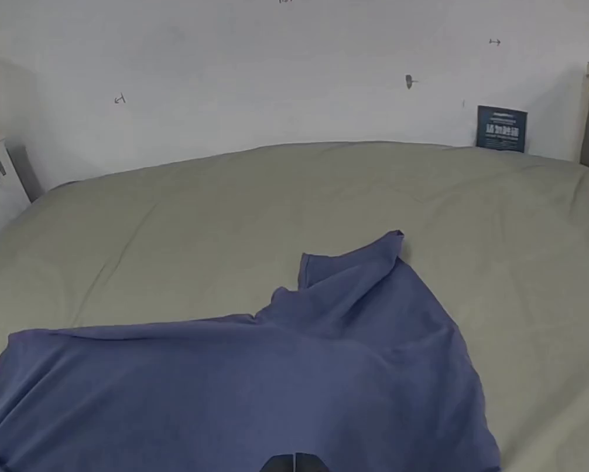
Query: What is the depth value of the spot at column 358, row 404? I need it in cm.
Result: 25.3
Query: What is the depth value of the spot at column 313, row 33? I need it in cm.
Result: 91.2
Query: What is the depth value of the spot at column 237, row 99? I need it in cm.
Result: 104.7
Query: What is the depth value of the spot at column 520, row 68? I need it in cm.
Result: 82.5
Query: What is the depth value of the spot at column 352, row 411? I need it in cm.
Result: 24.8
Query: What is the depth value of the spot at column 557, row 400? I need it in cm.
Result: 23.0
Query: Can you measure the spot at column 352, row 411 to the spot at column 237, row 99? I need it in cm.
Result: 102.5
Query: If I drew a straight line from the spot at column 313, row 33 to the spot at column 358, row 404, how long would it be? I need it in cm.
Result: 100.7
